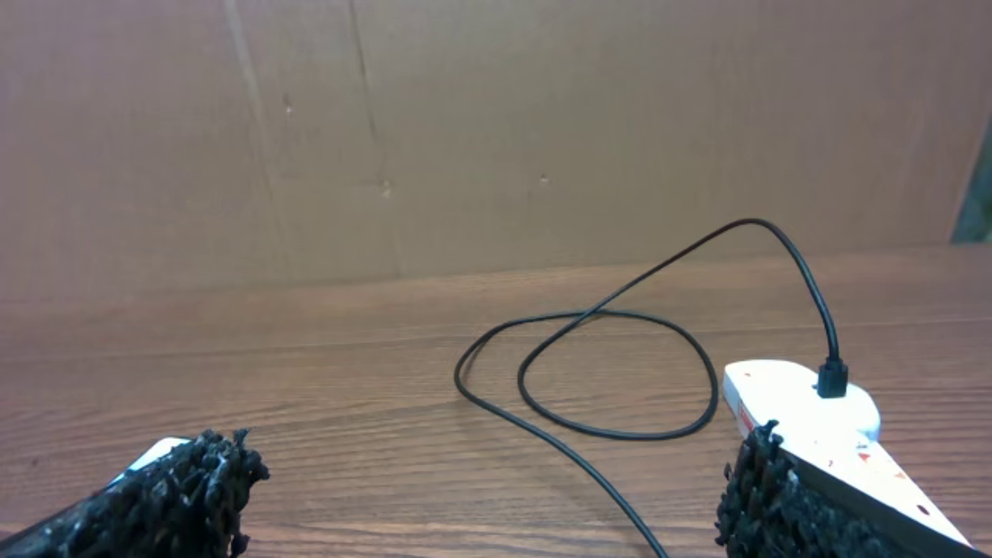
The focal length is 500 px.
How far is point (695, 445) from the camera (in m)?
0.332
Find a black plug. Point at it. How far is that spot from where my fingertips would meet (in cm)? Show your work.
Where the fingertips would meet: at (490, 461), depth ≈ 9.5 cm
Black plug: at (831, 380), depth ≈ 28.8 cm
Forward = object depth - fingertip depth = 28.8 - 9.5 = 19.3 cm
Right of the fingertips ≈ 19.6 cm
Down from the fingertips ≈ 2.5 cm
Distance = √(forward² + right² + down²) = √(19.3² + 19.6² + 2.5²) = 27.6 cm
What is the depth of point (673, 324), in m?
0.468
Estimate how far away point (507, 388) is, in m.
0.414
